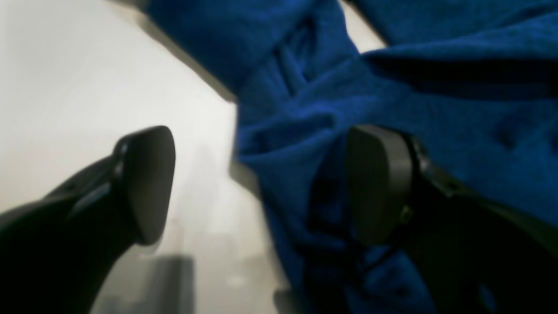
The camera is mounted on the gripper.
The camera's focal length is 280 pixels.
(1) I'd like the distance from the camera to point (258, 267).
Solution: 13.1 centimetres.
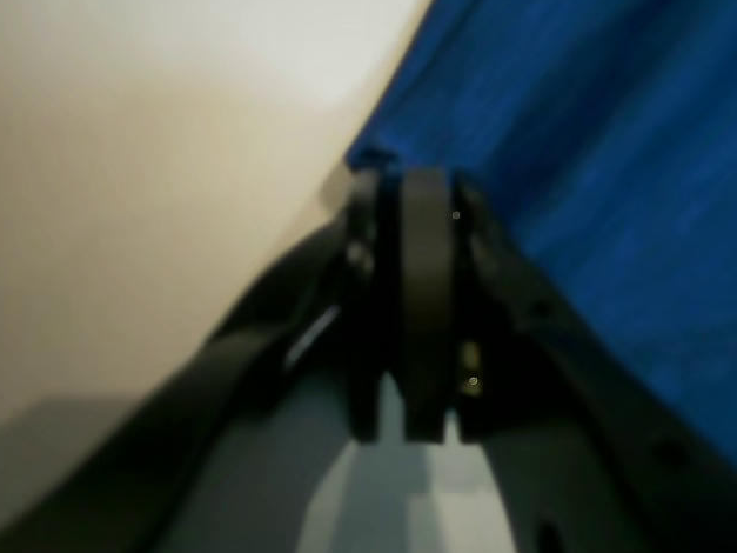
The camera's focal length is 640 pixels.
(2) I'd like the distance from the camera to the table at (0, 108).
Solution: 15.2 centimetres.
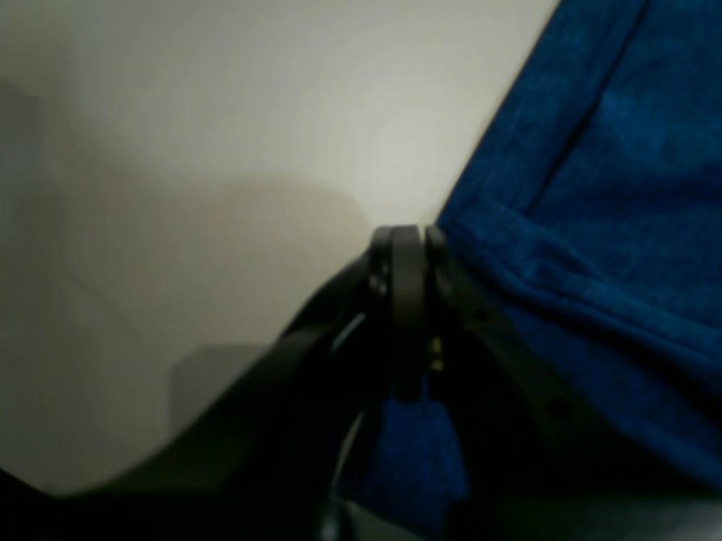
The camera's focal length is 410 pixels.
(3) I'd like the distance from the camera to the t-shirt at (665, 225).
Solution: 11.1 centimetres.
